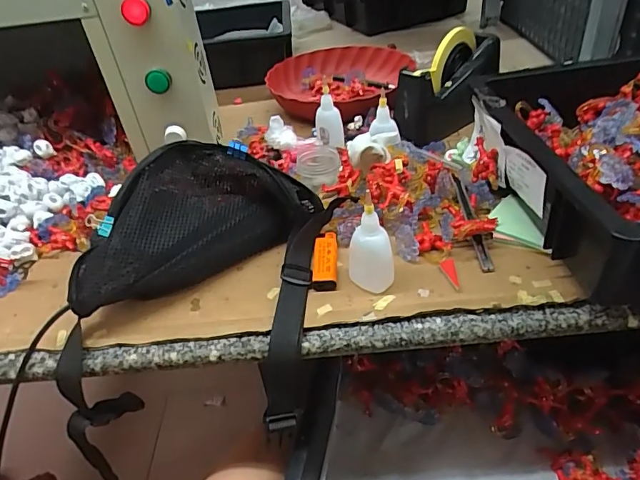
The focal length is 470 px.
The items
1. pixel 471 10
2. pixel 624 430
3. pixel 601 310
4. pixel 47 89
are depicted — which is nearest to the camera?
pixel 601 310

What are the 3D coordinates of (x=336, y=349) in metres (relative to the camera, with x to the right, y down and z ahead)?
(0.014, 0.098, 0.420)

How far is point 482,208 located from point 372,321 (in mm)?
193

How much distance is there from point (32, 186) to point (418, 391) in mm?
562

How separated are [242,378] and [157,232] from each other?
897mm

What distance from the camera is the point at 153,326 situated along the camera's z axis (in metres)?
0.449

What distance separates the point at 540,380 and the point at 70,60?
2.630 ft

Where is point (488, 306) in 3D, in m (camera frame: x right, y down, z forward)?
(0.151, 0.059, 0.423)

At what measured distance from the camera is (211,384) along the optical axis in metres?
1.260

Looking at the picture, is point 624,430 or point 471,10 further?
point 471,10

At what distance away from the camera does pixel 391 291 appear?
1.455 feet

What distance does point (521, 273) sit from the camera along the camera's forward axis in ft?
1.460

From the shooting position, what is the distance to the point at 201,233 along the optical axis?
1.512ft

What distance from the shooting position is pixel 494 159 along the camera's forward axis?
20.27 inches

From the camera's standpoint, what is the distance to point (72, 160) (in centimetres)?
68.6

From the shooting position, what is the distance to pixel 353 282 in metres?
0.454

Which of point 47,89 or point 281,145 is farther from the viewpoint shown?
point 47,89

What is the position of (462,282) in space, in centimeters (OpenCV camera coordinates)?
(13.4, 4.0, 44.2)

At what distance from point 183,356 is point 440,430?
13.86 inches

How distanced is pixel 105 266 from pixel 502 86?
480mm

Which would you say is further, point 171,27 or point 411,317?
point 171,27

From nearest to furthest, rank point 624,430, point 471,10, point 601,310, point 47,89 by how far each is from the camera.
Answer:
point 601,310
point 624,430
point 47,89
point 471,10

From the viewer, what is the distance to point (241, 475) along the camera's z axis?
0.516 metres
